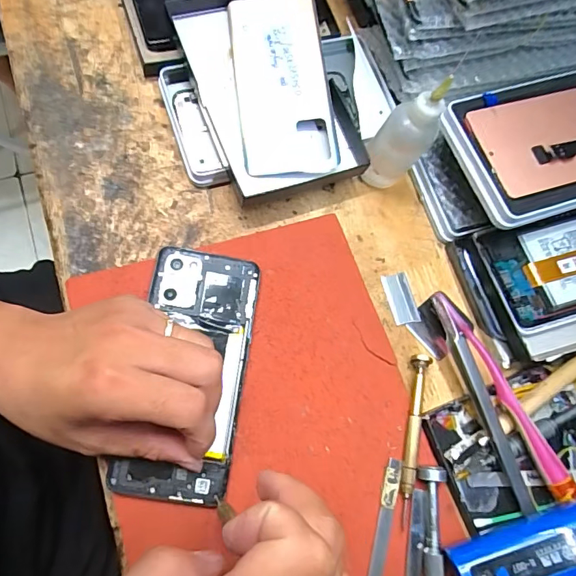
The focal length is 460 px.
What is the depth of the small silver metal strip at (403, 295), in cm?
34.2
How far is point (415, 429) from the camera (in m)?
0.299
